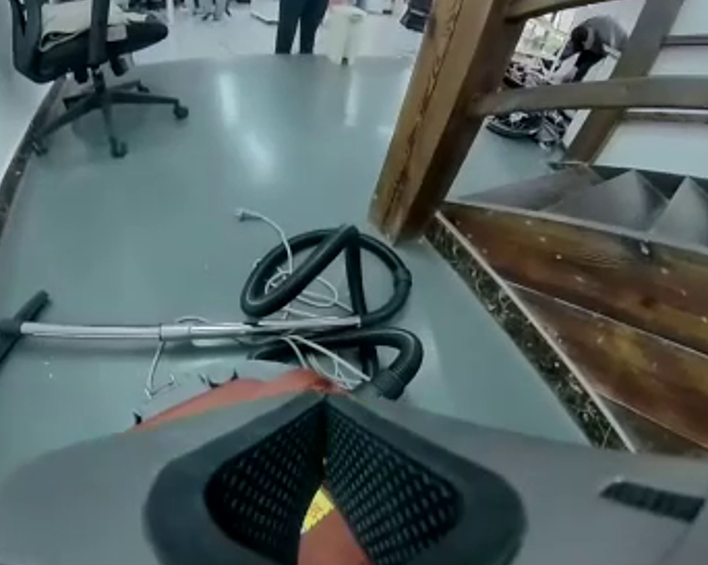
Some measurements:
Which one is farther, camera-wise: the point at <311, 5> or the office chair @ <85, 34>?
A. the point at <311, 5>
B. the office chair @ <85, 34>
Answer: A
